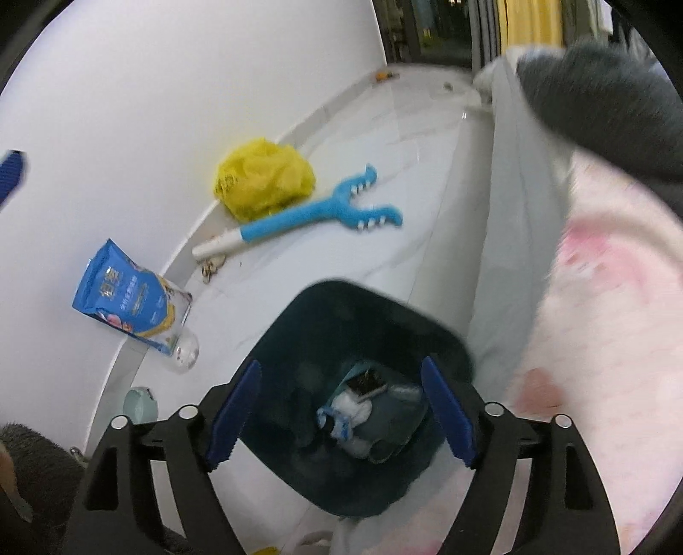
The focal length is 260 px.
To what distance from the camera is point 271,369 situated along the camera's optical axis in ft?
1.032

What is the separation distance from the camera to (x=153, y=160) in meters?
0.561

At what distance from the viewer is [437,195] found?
72.4cm

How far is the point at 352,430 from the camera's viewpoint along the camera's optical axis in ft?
1.464

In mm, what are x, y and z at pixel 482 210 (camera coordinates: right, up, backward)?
(408, 224, -656)

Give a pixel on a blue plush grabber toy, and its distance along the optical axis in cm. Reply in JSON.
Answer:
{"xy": [315, 213], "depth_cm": 74.1}

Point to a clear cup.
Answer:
(185,350)

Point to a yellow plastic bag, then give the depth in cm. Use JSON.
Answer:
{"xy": [264, 179], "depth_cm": 74.1}

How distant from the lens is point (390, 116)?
1.068 meters

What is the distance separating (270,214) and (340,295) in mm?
614

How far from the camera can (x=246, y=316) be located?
2.170 feet

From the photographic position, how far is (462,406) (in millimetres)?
75

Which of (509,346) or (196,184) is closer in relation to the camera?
(509,346)

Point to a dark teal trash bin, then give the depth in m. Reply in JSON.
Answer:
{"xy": [371, 299], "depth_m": 0.297}

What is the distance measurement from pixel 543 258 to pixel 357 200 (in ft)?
2.298

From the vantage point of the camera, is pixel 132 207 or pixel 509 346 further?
pixel 132 207

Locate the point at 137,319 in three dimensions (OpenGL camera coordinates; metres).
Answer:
(-0.552, -0.085, -0.552)

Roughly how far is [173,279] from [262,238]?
1.113 ft

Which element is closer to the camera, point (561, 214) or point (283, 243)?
point (561, 214)

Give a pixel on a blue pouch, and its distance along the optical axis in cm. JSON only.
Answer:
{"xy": [127, 299], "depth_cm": 52.8}

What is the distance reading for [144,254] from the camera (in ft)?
2.107

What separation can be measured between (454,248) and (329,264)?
327mm
